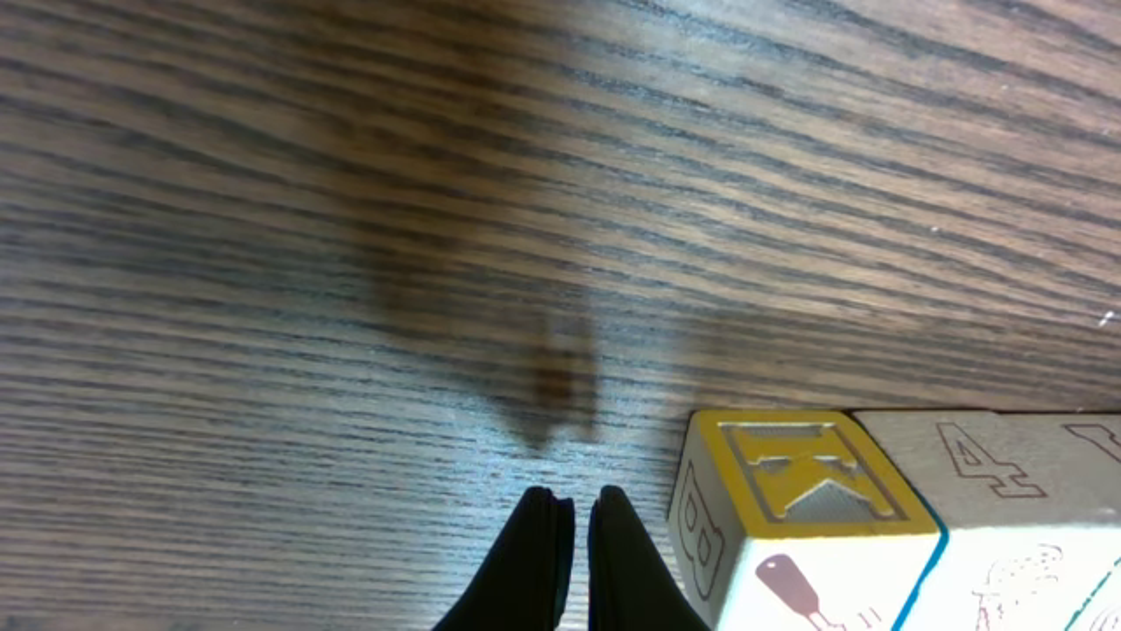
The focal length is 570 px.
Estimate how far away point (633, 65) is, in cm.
7.6
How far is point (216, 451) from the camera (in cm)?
10.0
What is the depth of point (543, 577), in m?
0.069
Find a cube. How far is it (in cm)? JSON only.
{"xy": [803, 526], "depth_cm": 8.2}
